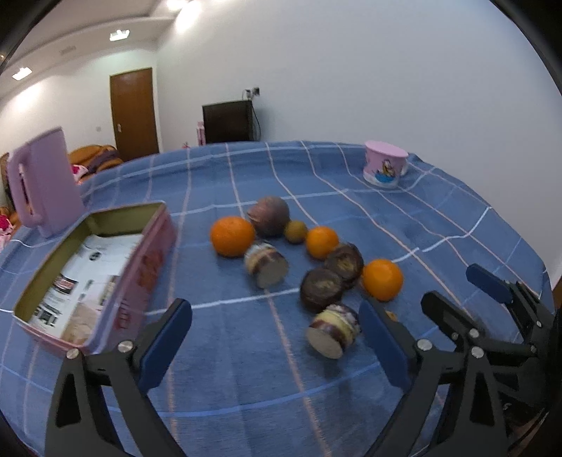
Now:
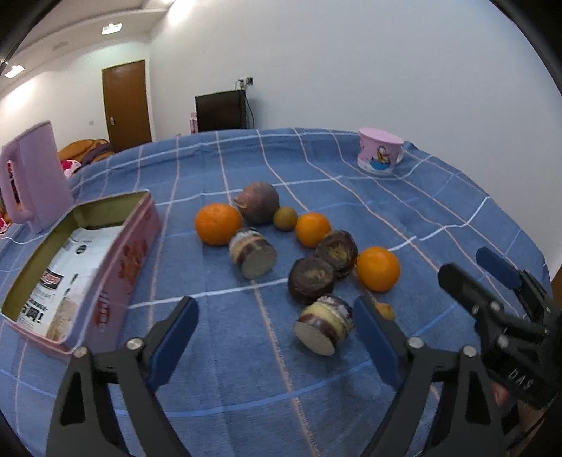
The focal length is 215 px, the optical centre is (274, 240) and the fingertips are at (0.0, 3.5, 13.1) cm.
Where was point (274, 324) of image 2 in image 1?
[287, 331]
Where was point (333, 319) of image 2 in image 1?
[342, 325]
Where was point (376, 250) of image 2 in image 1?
[380, 262]
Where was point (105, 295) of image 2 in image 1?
[125, 301]
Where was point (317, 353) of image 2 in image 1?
[326, 357]
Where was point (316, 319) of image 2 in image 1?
[326, 325]
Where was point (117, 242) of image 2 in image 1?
[137, 251]
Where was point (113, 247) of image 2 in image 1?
[133, 256]
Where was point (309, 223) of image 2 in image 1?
[318, 237]
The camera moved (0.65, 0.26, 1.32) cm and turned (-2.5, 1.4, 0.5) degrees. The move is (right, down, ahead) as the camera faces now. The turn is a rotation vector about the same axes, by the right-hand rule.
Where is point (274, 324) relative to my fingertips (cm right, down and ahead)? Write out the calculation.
In image 1: (287, 331)
Lens distortion: small
Corrected for the turn = (287, 331) rotated by (2.5, -1.4, -0.5) degrees = (282, 320)
Disparity in x = 282 - 274 = 8 px, too small to triangulate
Depth: about 14.3 cm
Right of the camera: about 0.0 cm
Down from the camera: about 5.9 cm
Offset = (right, down, depth) - fingertips = (0.0, 5.9, 14.3) - (0.0, 3.5, 13.1) = (0.0, 2.4, 1.2) cm
Between the fingers? no
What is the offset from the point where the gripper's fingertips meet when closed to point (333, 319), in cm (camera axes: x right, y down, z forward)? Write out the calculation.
In image 1: (342, 325)
Lens distortion: small
Corrected for the turn = (342, 325) rotated by (2.5, -1.4, -0.5) degrees = (336, 313)
Disparity in y = 313 - 319 = -6 px, too small to triangulate
Depth: about 11.5 cm
Right of the camera: about 3.4 cm
Down from the camera: about 4.6 cm
Offset = (right, down, depth) - fingertips = (3.4, 4.6, 11.5) - (0.0, 3.5, 13.1) = (3.4, 1.1, -1.6) cm
Between the fingers? maybe
